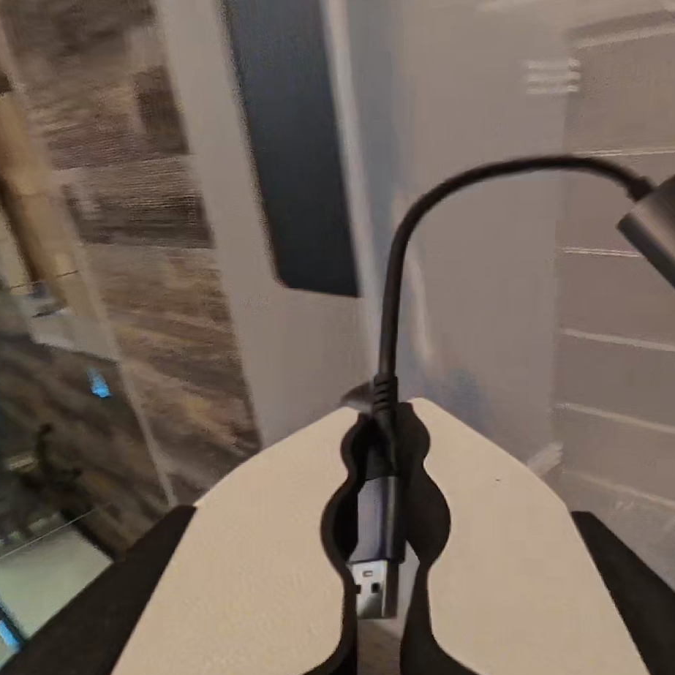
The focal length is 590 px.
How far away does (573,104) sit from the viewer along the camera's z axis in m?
0.227

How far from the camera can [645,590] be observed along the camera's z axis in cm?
7.2

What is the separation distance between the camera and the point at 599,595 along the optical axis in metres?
0.072

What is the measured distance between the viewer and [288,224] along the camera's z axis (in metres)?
0.370

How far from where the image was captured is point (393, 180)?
296 millimetres

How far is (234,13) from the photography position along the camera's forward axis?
34.9 centimetres

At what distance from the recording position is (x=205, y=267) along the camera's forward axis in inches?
75.17

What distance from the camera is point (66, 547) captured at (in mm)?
4512
